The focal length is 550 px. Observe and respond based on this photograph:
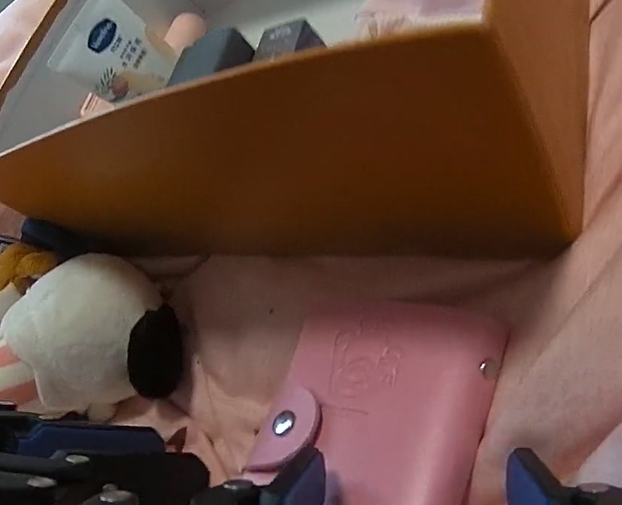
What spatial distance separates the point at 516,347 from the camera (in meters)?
0.17

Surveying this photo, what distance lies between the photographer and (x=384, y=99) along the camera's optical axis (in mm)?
139

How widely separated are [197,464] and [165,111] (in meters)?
0.12

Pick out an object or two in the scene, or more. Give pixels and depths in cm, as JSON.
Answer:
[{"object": "orange box", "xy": [307, 153], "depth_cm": 17.3}, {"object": "white plush toy", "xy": [67, 341], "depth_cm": 24.4}, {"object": "pink snap wallet", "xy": [398, 424], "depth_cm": 16.9}]

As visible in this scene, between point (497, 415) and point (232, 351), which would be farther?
point (232, 351)

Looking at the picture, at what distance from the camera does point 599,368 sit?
0.14 metres

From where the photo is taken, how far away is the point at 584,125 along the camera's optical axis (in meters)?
0.20

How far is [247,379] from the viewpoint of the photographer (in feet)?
0.80

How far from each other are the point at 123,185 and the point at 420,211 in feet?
0.41

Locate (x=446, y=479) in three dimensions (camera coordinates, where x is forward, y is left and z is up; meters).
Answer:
(0.153, -0.039, -0.067)

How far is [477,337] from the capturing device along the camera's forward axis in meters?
0.18

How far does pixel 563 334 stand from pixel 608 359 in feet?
0.06

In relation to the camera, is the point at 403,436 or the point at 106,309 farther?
the point at 106,309

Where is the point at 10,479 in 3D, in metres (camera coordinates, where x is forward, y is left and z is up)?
(0.121, 0.079, -0.053)

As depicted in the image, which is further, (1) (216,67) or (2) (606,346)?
(1) (216,67)

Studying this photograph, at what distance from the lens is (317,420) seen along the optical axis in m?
0.18

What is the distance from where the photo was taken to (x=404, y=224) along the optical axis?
0.652 ft

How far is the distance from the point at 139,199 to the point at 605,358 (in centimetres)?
19.6
